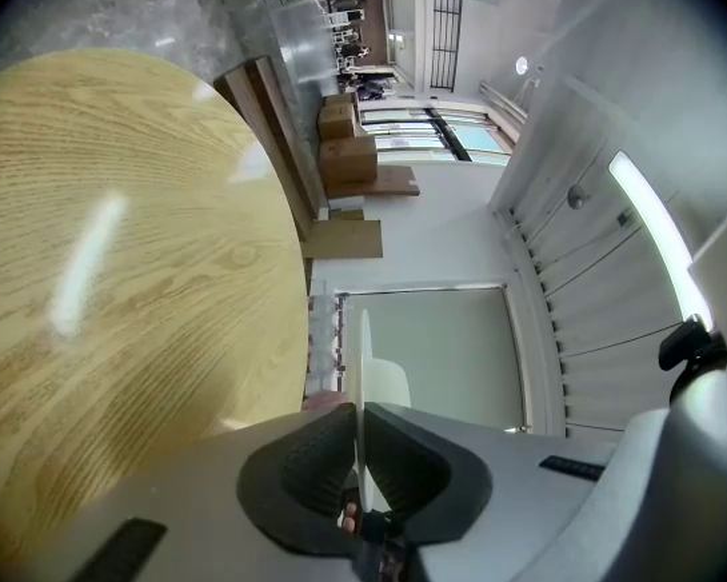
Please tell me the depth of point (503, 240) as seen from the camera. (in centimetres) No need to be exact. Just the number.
229
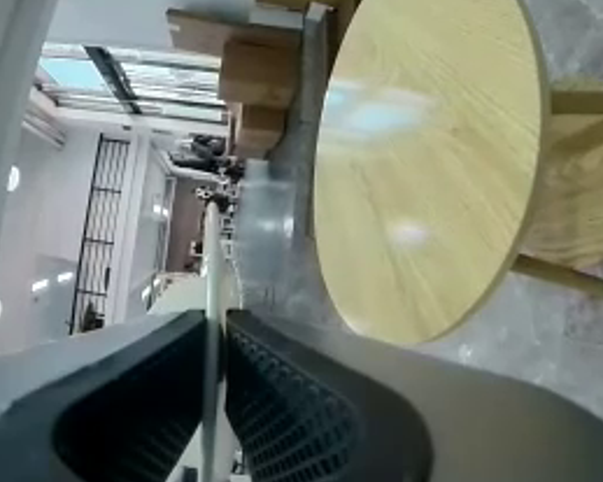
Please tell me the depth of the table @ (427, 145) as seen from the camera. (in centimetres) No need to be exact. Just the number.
40
